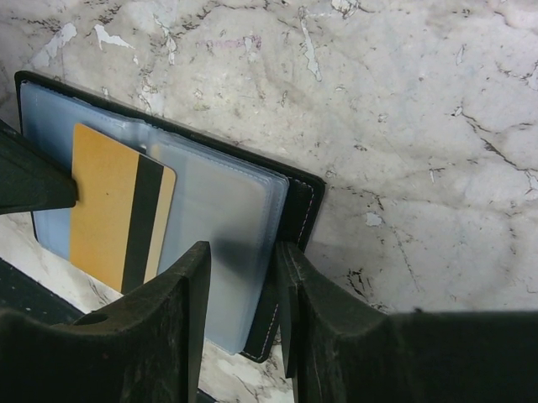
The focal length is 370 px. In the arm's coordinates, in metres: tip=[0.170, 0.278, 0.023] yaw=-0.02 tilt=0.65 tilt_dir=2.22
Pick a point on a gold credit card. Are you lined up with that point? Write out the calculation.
Gold credit card: at (125, 182)
Going straight down, the gripper lands at: (245, 247)
Error right in the image ~ -0.057 m
Error up in the image ~ 0.022 m
Image right, in the arm's axes = (cos(yaw), sin(yaw)) = (cos(-0.02), sin(-0.02)) = (1.000, -0.020)
Image up, in the arm's axes = (-sin(yaw), cos(yaw)) = (0.020, 1.000)
Move = error right * image right + error up * image up = -0.057 * (1.000, -0.020) + 0.022 * (0.020, 1.000) = (-0.057, 0.023) m
Target = tip + move = (0.170, 0.278) + (-0.057, 0.023) = (0.113, 0.301) m
Distance to move = sqrt((-0.057)**2 + 0.023**2) = 0.061 m
Lined up (within 0.02 m)? 0.061 >= 0.02, so no
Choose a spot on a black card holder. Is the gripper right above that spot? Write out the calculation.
Black card holder: at (306, 188)
Going straight down, the gripper lands at: (245, 247)
Error right in the image ~ 0.022 m
Error up in the image ~ 0.026 m
Image right, in the arm's axes = (cos(yaw), sin(yaw)) = (cos(-0.02), sin(-0.02)) = (1.000, -0.020)
Image up, in the arm's axes = (-sin(yaw), cos(yaw)) = (0.020, 1.000)
Move = error right * image right + error up * image up = 0.022 * (1.000, -0.020) + 0.026 * (0.020, 1.000) = (0.023, 0.026) m
Target = tip + move = (0.170, 0.278) + (0.023, 0.026) = (0.193, 0.304) m
Distance to move = sqrt(0.023**2 + 0.026**2) = 0.035 m
Lined up (within 0.02 m)? 0.035 >= 0.02, so no
